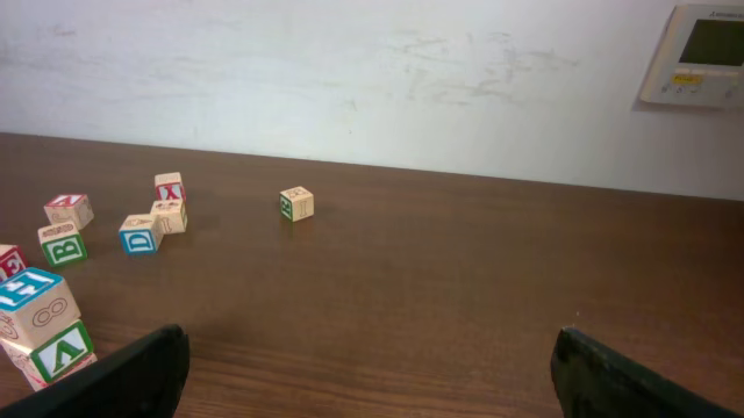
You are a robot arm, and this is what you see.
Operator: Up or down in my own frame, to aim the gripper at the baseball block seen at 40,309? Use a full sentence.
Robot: In gripper coordinates, the vertical direction toward the baseball block seen at 40,309 is down.
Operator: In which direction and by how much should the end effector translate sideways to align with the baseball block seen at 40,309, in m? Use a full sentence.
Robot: The arm's lateral step to align the jaws with the baseball block seen at 40,309 is 0.188 m to the left.
